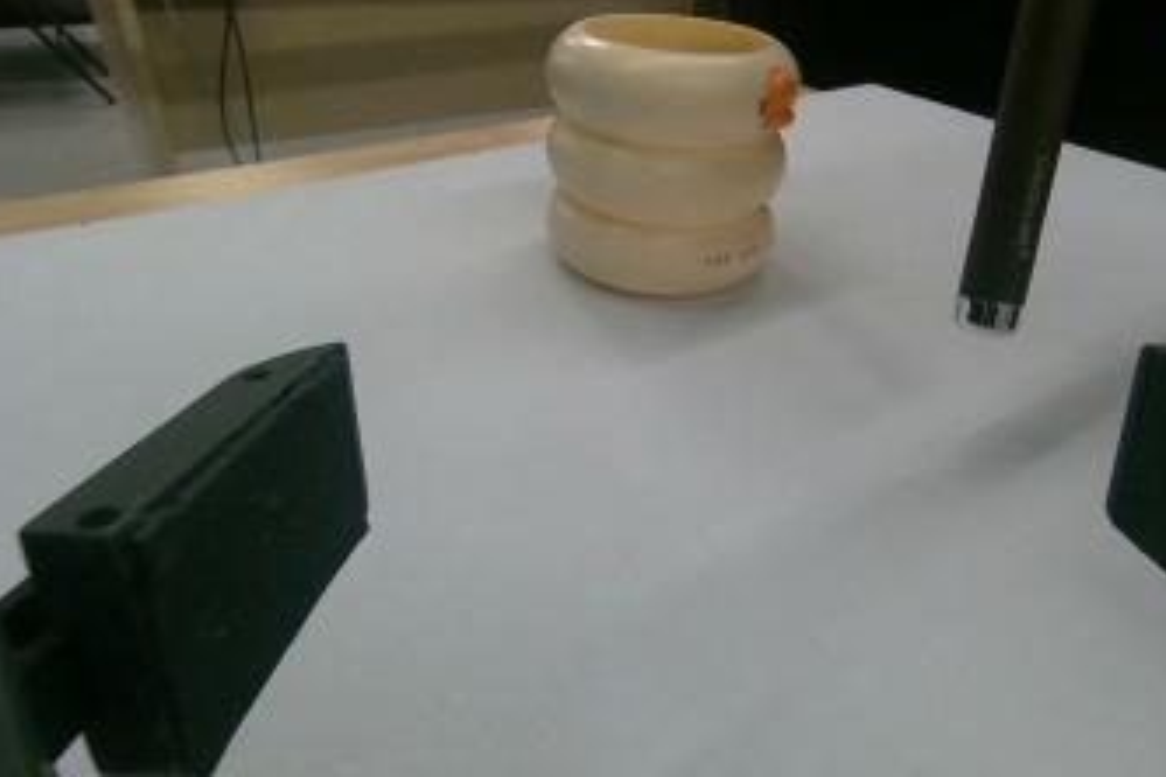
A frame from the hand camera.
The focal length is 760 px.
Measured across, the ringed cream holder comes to 9.6 cm.
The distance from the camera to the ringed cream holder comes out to 27.5 cm.
